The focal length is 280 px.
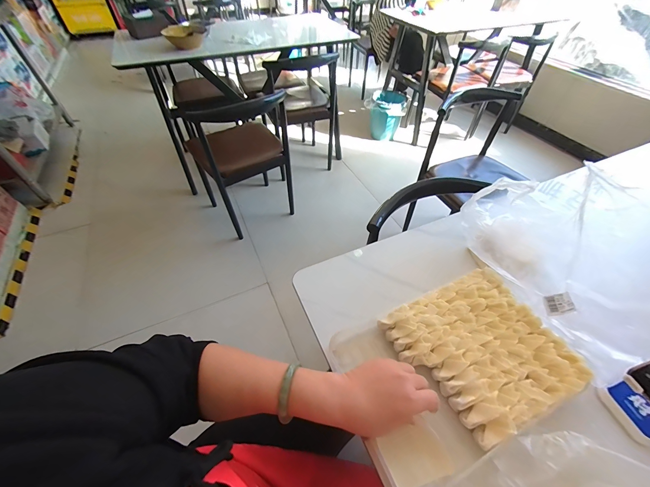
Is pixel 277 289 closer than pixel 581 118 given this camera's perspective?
Yes

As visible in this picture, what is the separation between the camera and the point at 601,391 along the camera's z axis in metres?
0.374

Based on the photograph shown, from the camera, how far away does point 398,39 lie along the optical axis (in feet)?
6.236

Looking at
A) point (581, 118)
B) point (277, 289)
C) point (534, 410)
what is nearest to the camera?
point (534, 410)

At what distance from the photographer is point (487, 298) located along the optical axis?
42.8 cm

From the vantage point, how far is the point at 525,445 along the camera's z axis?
308mm

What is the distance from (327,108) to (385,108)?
0.531 m

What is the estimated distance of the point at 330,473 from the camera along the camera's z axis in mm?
483

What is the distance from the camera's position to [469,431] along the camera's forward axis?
34.3cm

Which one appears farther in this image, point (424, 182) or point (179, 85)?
point (179, 85)

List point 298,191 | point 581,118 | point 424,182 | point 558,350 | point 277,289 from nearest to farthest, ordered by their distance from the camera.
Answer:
point 558,350 → point 424,182 → point 277,289 → point 298,191 → point 581,118

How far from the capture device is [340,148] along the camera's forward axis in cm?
186.1

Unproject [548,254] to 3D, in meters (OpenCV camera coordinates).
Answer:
(0.335, 0.017, 0.419)

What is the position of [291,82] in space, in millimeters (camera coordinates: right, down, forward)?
(-226, -1077, 1863)

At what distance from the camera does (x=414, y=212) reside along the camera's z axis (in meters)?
1.359

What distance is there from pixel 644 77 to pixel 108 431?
287.8 centimetres

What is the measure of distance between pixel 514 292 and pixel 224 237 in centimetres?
137.0

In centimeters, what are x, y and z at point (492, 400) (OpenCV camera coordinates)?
(20.3, 19.0, 33.8)

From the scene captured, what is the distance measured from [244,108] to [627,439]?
1.233 m

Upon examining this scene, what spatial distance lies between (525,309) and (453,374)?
0.517 ft

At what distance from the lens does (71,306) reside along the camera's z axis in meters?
1.342

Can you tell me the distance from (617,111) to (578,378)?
2377mm
